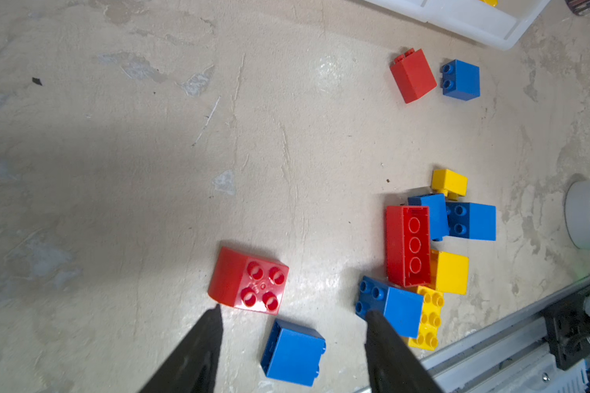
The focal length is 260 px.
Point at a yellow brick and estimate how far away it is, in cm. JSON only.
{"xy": [447, 183], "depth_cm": 26.1}
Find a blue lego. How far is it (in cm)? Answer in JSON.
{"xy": [296, 345], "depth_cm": 19.1}
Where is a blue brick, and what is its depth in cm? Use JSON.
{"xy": [460, 83], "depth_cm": 27.8}
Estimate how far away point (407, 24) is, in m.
0.278
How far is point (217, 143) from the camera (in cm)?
19.5
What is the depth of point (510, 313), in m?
0.306
